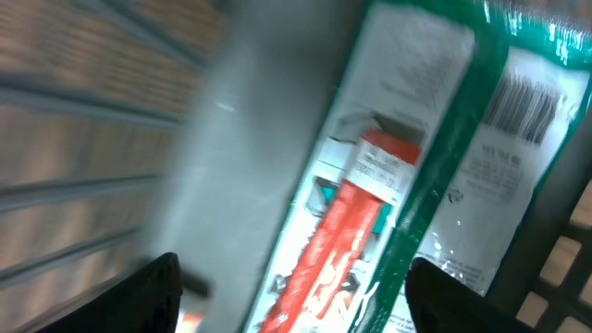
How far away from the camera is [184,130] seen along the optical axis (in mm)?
181

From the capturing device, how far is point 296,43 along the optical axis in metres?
0.186

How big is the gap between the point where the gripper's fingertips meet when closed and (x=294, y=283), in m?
0.104

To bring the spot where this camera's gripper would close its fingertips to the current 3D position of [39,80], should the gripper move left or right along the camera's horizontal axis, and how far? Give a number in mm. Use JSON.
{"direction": "left", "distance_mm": 77}

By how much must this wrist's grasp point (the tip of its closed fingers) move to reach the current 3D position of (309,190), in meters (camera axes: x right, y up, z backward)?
(0.008, 0.019, -0.092)

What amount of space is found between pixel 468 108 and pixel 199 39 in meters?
0.155

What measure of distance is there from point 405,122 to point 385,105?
0.016 m

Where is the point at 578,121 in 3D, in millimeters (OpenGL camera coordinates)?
(159, 26, -169)

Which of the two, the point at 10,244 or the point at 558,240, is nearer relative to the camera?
the point at 10,244

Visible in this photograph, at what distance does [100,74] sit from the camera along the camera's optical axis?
0.357 ft

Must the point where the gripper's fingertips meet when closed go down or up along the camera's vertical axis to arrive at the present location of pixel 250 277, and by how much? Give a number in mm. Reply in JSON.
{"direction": "down", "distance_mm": 41}

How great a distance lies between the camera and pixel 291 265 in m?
0.191

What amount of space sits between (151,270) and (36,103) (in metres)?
0.064

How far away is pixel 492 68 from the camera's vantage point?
0.556 ft

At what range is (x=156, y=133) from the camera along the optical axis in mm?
159

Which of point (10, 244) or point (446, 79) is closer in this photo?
point (10, 244)

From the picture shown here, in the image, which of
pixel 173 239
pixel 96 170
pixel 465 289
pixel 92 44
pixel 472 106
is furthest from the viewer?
pixel 173 239

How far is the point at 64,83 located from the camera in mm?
97

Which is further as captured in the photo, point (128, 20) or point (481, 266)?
point (481, 266)

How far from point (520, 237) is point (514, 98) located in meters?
0.082

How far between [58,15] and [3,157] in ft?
0.149

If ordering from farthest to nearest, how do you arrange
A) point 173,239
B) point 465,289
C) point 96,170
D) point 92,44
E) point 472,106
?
point 173,239, point 472,106, point 96,170, point 92,44, point 465,289

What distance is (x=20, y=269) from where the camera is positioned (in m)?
0.114

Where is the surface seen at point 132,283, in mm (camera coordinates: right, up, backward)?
(-40, -28, -72)

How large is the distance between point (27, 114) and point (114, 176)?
0.054 metres

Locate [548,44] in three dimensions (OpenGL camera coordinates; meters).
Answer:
(0.140, 0.069, -0.167)

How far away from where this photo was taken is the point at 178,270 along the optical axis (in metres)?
0.095
